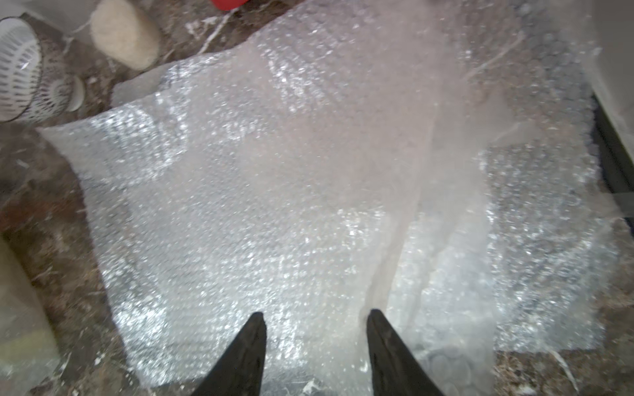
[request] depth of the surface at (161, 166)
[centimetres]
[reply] 27.3
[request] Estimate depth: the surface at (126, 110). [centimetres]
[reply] 27.2
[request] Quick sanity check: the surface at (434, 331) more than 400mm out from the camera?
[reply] no
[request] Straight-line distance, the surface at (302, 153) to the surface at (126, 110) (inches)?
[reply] 9.0
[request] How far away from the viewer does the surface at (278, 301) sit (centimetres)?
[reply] 24.0
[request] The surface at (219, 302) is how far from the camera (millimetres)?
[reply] 255
